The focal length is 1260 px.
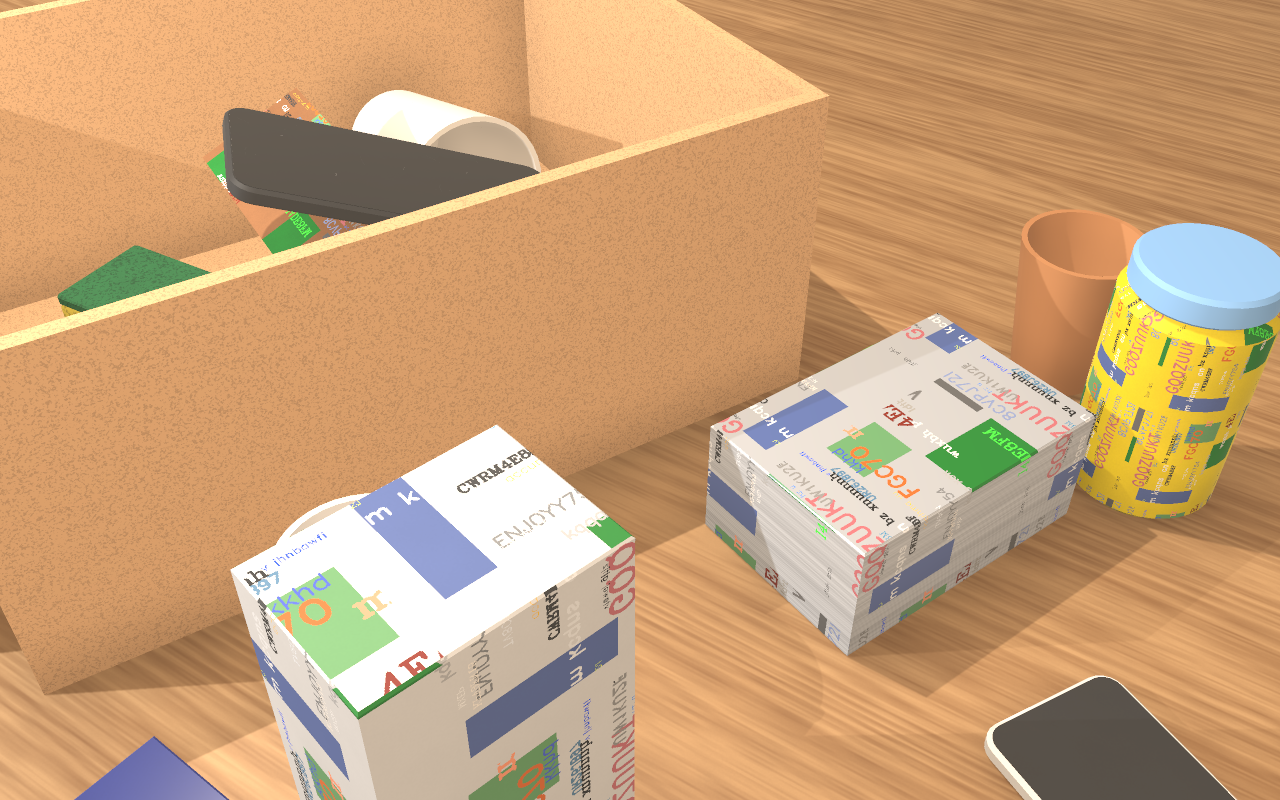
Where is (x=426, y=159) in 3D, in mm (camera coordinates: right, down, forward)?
(-105, -118, 615)

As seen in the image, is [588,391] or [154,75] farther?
[154,75]

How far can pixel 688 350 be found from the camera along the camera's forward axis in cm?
63.0

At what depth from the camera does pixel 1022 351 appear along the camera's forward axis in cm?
67.9

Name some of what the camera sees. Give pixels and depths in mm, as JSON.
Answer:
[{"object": "box", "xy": [893, 476], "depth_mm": 541}, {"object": "cup", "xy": [1063, 297], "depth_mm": 636}]

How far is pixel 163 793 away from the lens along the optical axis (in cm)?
43.7

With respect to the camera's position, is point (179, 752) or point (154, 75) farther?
point (154, 75)

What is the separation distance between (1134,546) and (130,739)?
0.457 m

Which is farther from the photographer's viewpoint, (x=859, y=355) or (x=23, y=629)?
(x=859, y=355)

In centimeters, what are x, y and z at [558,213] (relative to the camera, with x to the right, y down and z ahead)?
(-3.5, -7.9, 53.5)

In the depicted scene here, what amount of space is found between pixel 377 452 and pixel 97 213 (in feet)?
0.973

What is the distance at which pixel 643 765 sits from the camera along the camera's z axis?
19.88 inches

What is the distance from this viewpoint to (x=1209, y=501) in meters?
0.621

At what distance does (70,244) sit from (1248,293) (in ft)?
2.049

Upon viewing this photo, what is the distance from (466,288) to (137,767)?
0.223 m

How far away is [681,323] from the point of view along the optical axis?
0.616m

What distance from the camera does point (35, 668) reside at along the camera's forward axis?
1.703ft

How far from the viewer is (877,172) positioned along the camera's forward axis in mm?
866
